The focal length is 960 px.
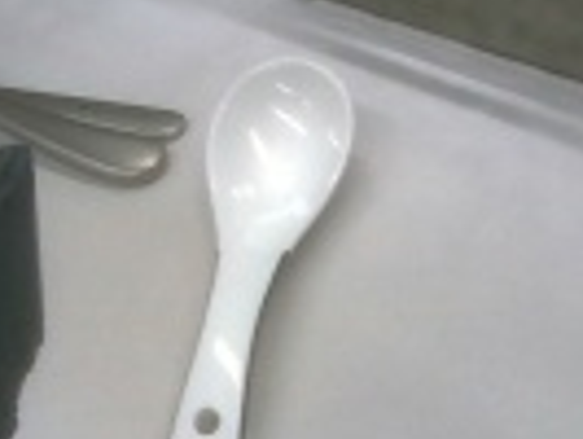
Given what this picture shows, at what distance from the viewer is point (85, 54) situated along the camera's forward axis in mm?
342

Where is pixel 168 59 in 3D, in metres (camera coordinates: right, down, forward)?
(-0.044, -0.057, 0.332)

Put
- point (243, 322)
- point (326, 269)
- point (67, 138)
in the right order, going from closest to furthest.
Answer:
point (243, 322) → point (326, 269) → point (67, 138)

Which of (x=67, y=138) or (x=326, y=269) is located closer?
(x=326, y=269)

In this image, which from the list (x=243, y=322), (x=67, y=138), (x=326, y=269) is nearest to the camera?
(x=243, y=322)

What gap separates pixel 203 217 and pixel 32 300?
181mm

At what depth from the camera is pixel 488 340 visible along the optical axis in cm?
23.0

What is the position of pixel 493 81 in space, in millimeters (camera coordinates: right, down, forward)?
(62, -43, 297)

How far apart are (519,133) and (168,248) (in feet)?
0.348

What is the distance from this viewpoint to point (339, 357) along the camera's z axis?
233 mm

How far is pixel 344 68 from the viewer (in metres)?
0.312

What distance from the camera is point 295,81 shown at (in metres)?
0.278

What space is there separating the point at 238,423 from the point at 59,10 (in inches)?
8.50

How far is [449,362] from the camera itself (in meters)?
0.227

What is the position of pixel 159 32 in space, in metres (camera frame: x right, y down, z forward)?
(-0.049, -0.069, 0.345)

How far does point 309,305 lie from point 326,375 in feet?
0.072

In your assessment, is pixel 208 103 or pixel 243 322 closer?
pixel 243 322

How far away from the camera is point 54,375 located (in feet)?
0.791

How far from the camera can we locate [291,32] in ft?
1.089

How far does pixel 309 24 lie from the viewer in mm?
335

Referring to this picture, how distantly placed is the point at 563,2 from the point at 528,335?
0.100 metres

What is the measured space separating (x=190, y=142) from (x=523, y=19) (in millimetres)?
108
